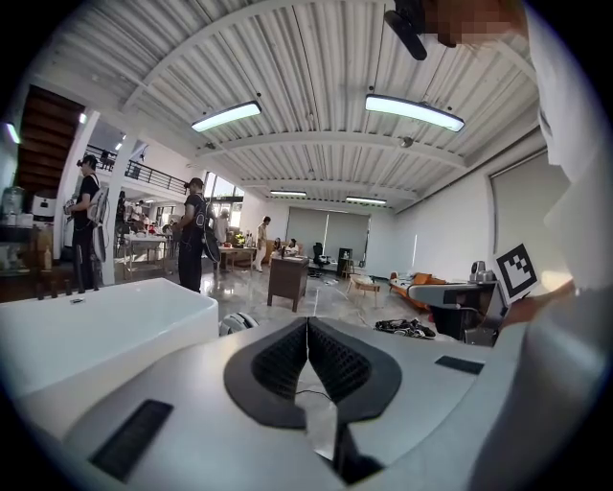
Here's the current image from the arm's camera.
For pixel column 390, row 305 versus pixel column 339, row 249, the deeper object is pixel column 339, row 249.
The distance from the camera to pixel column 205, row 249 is 5.6 ft.
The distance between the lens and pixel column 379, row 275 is 15.1 ft.
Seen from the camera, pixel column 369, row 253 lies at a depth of 15.0 ft.
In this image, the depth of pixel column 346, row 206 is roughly 14.9 ft.
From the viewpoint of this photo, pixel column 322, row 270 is 16.8 ft away.
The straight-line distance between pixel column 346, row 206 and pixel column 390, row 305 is 10.5 ft.
